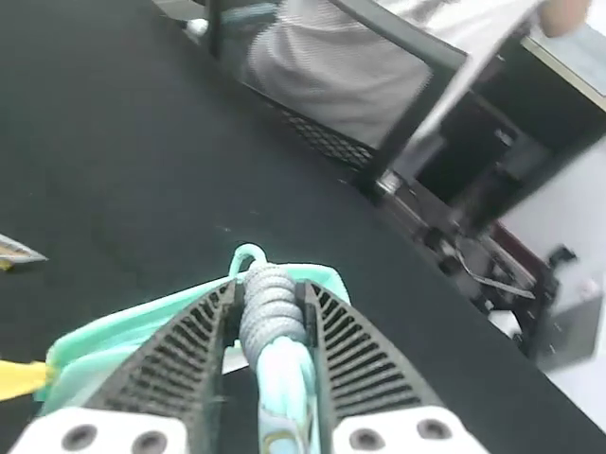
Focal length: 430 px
### So how far away from us is the spot at pixel (x=88, y=81) in this picture?
513 mm

### So which is further, the spot at pixel (x=368, y=235) or the spot at pixel (x=178, y=362)?
The spot at pixel (x=368, y=235)

### Of the spot at pixel (x=39, y=209) and the spot at pixel (x=163, y=152), which one is farther from the camera?
The spot at pixel (x=163, y=152)

### What's the camera depth reading for the spot at pixel (x=67, y=157)?
439 mm

### I'd like the distance from the camera to the spot at pixel (x=300, y=246).
484 mm

